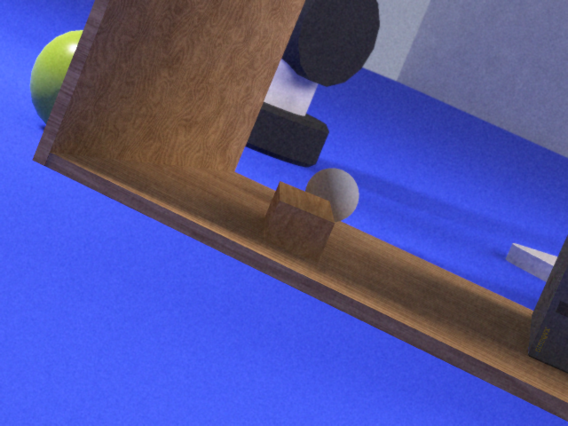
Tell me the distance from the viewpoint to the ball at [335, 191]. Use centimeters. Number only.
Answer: 79.2
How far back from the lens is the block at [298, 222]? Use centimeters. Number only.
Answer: 65.9
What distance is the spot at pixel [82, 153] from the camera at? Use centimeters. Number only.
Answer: 68.5
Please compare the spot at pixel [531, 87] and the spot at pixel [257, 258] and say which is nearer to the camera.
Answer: spot at pixel [257, 258]
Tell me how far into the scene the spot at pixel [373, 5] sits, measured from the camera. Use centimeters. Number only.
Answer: 111.2
